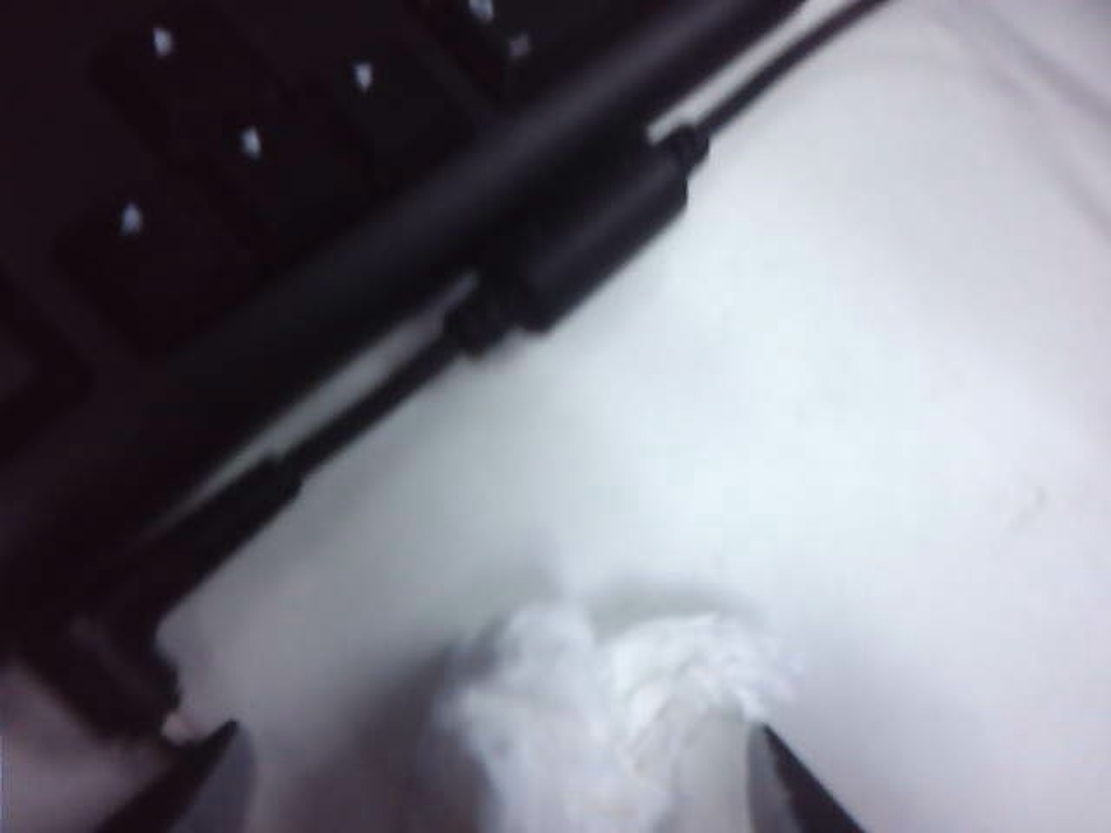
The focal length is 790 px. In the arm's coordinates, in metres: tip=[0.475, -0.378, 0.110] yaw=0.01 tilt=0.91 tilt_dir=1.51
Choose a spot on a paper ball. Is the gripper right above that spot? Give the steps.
Paper ball: pixel (608, 719)
Going straight down, the gripper lands at: (492, 735)
Gap right in the image ≈ 0.015 m
Gap up in the image ≈ 0.002 m
Image right, in the arm's axes = (cos(yaw), sin(yaw)) = (cos(0.01), sin(0.01)) = (1.000, 0.010)
Image up, in the arm's axes = (-sin(yaw), cos(yaw)) = (-0.010, 1.000)
Move = gap right · image right + gap up · image up = 0.015 · (1.000, 0.010) + 0.002 · (-0.010, 1.000) = (0.015, 0.002) m
New position = tip + move = (0.475, -0.378) + (0.015, 0.002) = (0.490, -0.376) m
Distance to move = √(0.015² + 0.002²) = 0.015 m
Lined up (within 0.02 m)? 0.015 < 0.02, so yes
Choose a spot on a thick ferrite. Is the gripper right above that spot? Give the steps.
Thick ferrite: pixel (573, 243)
Going straight down, the gripper lands at: (492, 735)
Gap right in the image ≈ 0.007 m
Gap up in the image ≈ 0.065 m
Image right, in the arm's axes = (cos(yaw), sin(yaw)) = (cos(0.01), sin(0.01)) = (1.000, 0.010)
Image up, in the arm's axes = (-sin(yaw), cos(yaw)) = (-0.010, 1.000)
Move = gap right · image right + gap up · image up = 0.007 · (1.000, 0.010) + 0.065 · (-0.010, 1.000) = (0.006, 0.065) m
New position = tip + move = (0.475, -0.378) + (0.006, 0.065) = (0.481, -0.313) m
Distance to move = √(0.006² + 0.065²) = 0.065 m
Lined up (within 0.02 m)? 0.065 ≥ 0.02, so no
